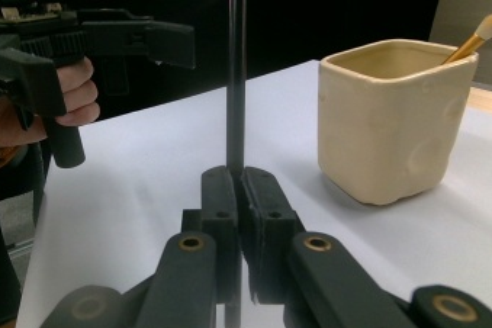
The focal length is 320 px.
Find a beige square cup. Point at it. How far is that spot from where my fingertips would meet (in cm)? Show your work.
Where the fingertips would meet: at (231, 197), depth ≈ 11.2 cm
Beige square cup: at (394, 96), depth ≈ 20.2 cm
Ahead = object depth - fingertip depth = 20.2 - 11.2 = 9.0 cm
Right of the fingertips ≈ 11.2 cm
Down from the fingertips ≈ -5.9 cm
Straight-line distance = √(ahead² + right² + down²) = √(9.0² + 11.2² + (-5.9)²) = 15.5 cm
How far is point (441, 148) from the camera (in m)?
0.233
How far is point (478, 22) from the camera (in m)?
1.178
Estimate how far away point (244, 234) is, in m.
0.088
